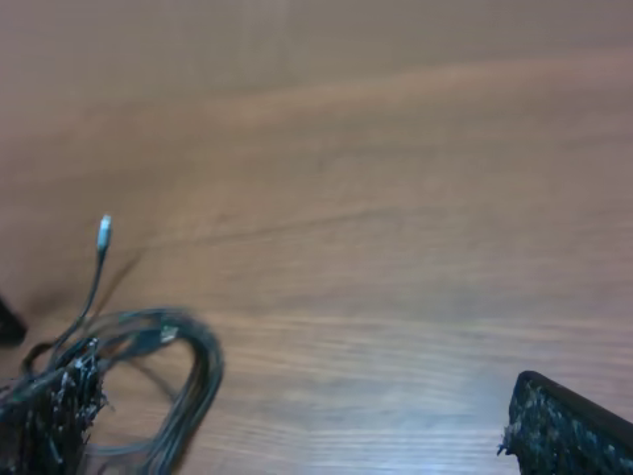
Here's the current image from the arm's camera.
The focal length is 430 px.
Please tell me the depth of the coil at (157, 363) as seen from the camera. [mm] 372 millimetres
I'd like the distance from the camera to the point at (0, 184). [mm] 629 millimetres
is the point at (29, 153) more distant from the lens than the point at (206, 317) yep
Would the point at (74, 322) be more than 500 millimetres from the camera in this shot? nope
Of the point at (121, 430) and the point at (339, 57), which has the smaller depth? the point at (121, 430)
Give me the direct distance from the coil at (157, 363) to the point at (0, 184). [mm] 466 millimetres
